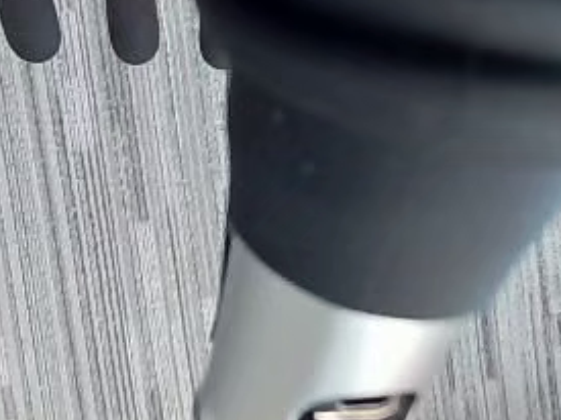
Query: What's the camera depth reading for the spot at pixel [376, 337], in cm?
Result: 6.0
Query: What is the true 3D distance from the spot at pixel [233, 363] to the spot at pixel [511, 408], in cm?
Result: 99.6
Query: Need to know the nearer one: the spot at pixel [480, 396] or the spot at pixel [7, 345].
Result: spot at pixel [7, 345]
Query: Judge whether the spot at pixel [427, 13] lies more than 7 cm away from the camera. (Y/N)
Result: N
